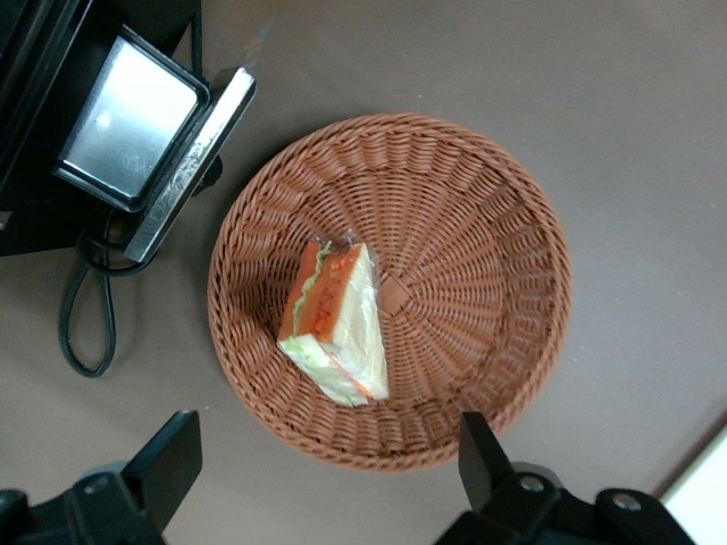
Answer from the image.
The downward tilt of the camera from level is 81 deg.
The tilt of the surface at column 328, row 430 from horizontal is 58 deg.
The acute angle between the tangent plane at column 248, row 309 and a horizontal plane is 61 deg.
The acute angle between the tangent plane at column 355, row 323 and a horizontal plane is 70 deg.
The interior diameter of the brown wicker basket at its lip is 27.3 cm.
